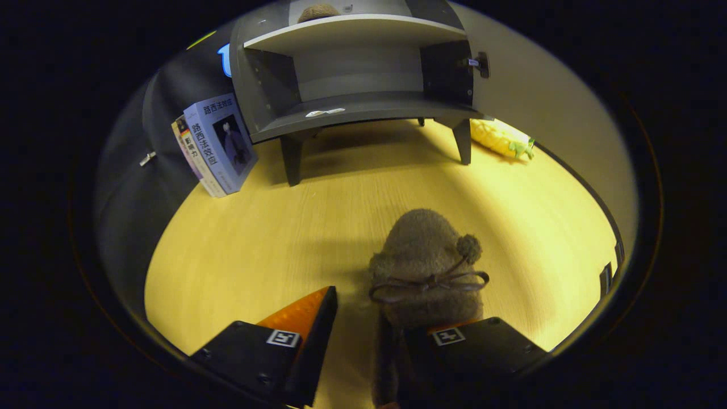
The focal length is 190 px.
Question: is the grey shoe cabinet at pixel (352, 74) closer than 0.16 metres to the camera
Return JSON.
Answer: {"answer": false}

Question: Depth reading at the plush pineapple at pixel (502, 138), in meters? Return JSON.
Answer: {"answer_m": 0.315}

Question: Tell me the distance from the viewpoint to the surface at (481, 155). (in meters) Return JSON.
Answer: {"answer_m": 0.350}

Question: Depth check: is the surface at (417, 91) in front of the surface at (283, 105) from the camera's point of view? Return JSON.
Answer: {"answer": false}

Question: For this image, determine the depth of the wooden counter at pixel (272, 227). (in meters) Return JSON.
Answer: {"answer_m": 0.259}

Question: Estimate depth: the surface at (409, 120). (in meters) Return JSON.
Answer: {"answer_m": 0.515}

Question: What's the distance from my viewpoint to the surface at (312, 300), in meters? Return JSON.
Answer: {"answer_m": 0.123}

Question: How much distance separates the camera from the surface at (355, 100), in meters? Return JSON.
Answer: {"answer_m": 0.298}

